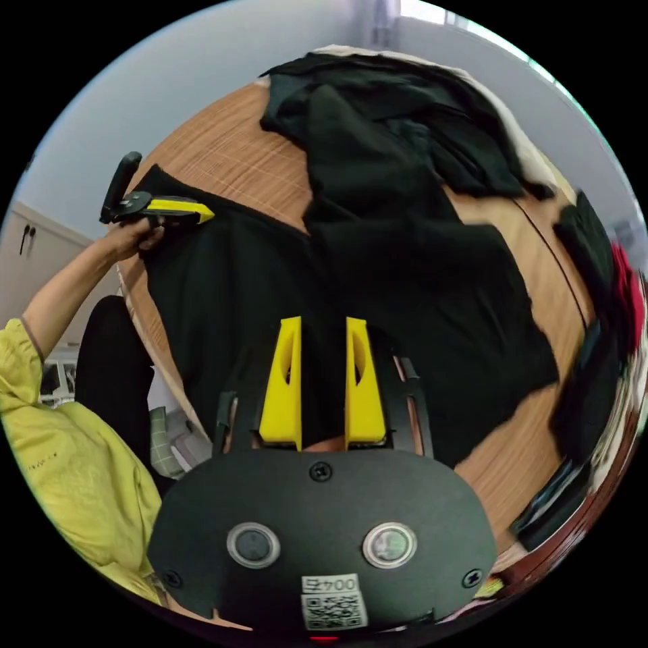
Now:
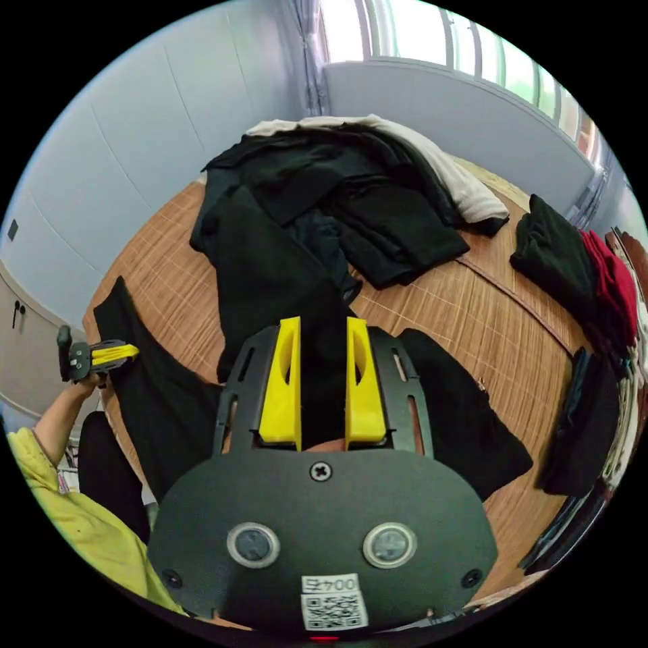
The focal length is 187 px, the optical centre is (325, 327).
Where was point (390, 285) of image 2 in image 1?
[465, 193]
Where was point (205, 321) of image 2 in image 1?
[281, 182]
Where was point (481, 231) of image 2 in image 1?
[533, 192]
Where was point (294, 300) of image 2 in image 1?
[394, 169]
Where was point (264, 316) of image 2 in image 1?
[360, 176]
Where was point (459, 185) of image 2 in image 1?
[524, 148]
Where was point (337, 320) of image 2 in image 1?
[429, 197]
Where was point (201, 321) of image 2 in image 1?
[276, 182]
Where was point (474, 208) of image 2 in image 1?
[533, 170]
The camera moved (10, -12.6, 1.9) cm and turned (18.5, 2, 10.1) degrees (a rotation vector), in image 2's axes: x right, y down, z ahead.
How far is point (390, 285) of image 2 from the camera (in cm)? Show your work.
In image 1: (465, 193)
Lens distortion: too large to triangulate
Depth ≈ 30.0 cm
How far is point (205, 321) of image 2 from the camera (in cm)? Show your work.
In image 1: (281, 182)
Lens distortion: too large to triangulate
Depth ≈ 30.0 cm
